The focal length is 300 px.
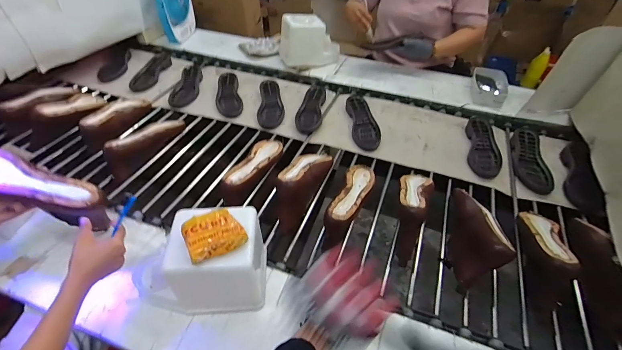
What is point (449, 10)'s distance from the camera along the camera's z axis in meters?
1.202

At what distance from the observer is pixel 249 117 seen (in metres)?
1.091

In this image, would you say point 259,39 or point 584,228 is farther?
point 259,39

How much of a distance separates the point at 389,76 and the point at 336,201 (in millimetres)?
698

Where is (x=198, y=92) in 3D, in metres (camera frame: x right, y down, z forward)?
(-0.445, -0.329, 1.198)

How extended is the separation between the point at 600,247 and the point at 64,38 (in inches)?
68.67

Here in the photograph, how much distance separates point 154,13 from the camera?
142.9 centimetres

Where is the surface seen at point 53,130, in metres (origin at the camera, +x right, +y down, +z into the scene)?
(-0.802, -0.139, 0.941)

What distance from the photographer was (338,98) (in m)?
1.178

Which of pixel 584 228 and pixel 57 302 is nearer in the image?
pixel 57 302

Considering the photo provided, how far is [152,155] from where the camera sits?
91.0 cm

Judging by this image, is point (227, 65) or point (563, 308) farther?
point (227, 65)

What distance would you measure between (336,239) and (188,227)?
0.335 m

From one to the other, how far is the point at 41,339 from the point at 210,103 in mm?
860

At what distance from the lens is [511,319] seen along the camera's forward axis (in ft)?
2.597

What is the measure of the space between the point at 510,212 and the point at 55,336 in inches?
42.42

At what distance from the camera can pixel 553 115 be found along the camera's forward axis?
112.2 centimetres

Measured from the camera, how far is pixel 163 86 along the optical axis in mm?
1280

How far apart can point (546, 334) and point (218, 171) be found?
0.915m

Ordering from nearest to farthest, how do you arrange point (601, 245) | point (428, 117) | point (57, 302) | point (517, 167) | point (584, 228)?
point (57, 302)
point (601, 245)
point (584, 228)
point (517, 167)
point (428, 117)

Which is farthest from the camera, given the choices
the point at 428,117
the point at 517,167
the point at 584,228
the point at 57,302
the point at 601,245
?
the point at 428,117

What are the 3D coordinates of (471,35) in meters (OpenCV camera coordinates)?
(0.660, -0.572, 1.244)

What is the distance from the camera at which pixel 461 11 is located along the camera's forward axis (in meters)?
1.202
